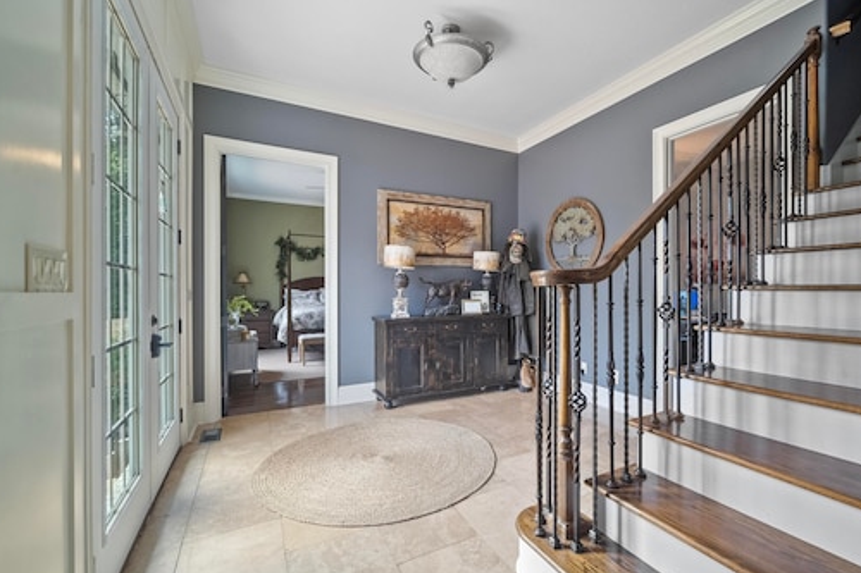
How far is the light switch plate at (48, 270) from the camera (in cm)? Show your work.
Opposite edges: (45, 245), (45, 292)
Real span ~ 11.5 cm
Span in the image = 292 - 245 = 47 px
Focal length ~ 410 px
Distance = focal length * real span / span in the image = 410 * 11.5 / 47 = 100.3 cm
